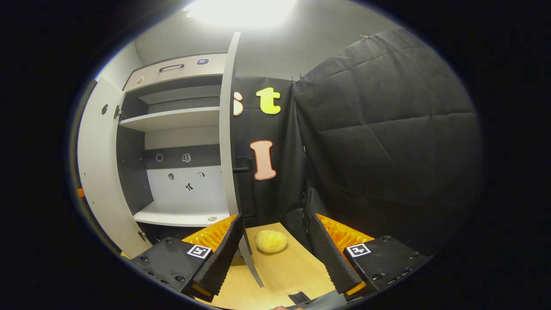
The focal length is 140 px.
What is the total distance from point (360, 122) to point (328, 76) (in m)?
0.41

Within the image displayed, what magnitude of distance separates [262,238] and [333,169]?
598mm

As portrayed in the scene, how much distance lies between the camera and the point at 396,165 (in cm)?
39.2

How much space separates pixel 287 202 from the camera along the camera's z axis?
1.03m

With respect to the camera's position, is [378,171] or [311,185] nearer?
[378,171]

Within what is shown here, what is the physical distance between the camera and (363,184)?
0.57m

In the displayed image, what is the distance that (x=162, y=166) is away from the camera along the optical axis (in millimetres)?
488

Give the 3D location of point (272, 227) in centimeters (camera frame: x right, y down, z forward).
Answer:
(-3.0, 55.7, 87.9)

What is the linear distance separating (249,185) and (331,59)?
1102 millimetres

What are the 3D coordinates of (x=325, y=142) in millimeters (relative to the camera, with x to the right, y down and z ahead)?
(296, -111, 800)

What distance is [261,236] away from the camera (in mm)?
638

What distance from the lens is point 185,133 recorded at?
541 millimetres

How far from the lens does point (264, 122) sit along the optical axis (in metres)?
0.97

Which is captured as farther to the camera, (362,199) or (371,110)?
(362,199)

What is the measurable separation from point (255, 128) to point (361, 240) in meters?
0.94

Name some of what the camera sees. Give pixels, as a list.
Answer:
- wooden table (284, 271)

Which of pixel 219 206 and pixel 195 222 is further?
pixel 219 206

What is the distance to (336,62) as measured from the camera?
574 mm
